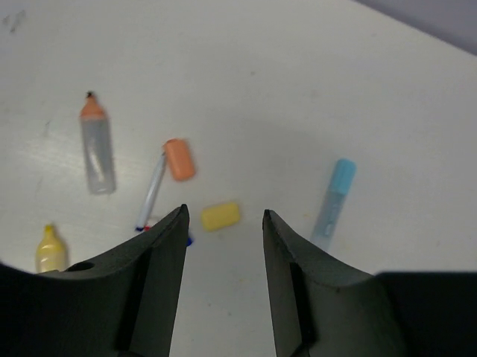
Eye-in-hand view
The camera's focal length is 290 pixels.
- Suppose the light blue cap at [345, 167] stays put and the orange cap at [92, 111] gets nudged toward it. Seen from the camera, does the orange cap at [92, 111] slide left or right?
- right
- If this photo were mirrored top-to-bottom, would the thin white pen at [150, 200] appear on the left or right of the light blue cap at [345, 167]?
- left
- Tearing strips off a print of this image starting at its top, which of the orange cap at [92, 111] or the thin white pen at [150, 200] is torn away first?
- the orange cap
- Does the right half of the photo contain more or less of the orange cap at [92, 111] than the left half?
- less
